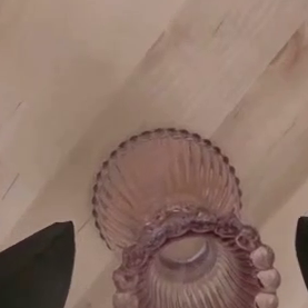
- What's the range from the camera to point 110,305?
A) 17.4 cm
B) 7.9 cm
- A) 17.4 cm
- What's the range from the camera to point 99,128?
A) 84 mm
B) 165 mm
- B) 165 mm
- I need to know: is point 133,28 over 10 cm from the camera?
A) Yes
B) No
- A) Yes
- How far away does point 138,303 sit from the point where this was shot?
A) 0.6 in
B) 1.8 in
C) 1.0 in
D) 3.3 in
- D) 3.3 in
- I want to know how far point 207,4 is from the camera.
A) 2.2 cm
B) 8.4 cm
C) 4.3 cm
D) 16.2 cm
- D) 16.2 cm
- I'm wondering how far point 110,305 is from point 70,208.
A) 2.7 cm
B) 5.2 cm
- B) 5.2 cm
